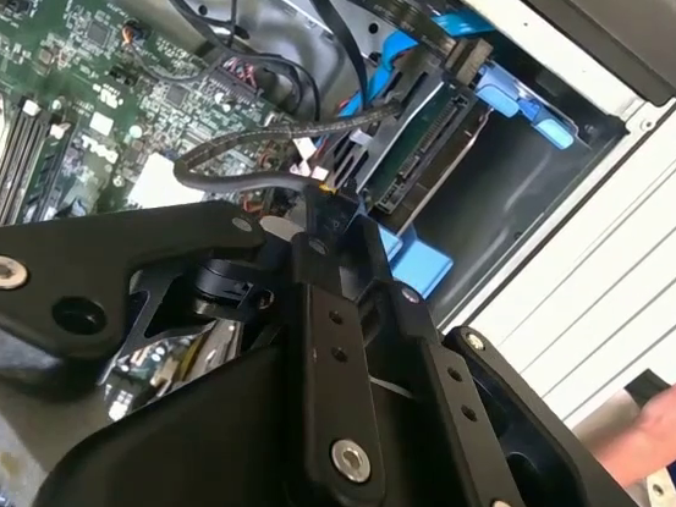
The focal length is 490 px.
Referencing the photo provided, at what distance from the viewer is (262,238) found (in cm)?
11.2

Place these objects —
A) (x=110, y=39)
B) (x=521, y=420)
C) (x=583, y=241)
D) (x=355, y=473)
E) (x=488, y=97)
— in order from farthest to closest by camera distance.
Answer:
(x=583, y=241)
(x=110, y=39)
(x=488, y=97)
(x=521, y=420)
(x=355, y=473)

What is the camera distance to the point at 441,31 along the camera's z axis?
0.150 m

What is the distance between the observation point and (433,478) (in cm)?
7.9

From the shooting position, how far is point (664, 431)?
2.079 ft

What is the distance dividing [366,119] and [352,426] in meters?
0.161

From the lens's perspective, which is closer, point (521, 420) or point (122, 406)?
point (521, 420)

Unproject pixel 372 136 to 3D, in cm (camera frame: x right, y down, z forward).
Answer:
(1.7, -5.9, 24.3)

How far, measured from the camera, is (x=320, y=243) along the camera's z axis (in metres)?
0.126

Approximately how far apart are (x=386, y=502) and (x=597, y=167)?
16.6 cm

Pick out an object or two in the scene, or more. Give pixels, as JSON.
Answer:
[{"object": "dark disk wire", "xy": [248, 138]}]

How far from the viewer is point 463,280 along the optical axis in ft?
0.777

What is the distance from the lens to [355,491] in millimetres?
63

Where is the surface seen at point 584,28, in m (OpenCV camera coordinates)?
(0.083, -0.076, 0.164)

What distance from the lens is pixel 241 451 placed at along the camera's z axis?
6.8cm

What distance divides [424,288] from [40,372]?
0.183m

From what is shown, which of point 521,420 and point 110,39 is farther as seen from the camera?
point 110,39

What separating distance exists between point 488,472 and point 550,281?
37.5cm
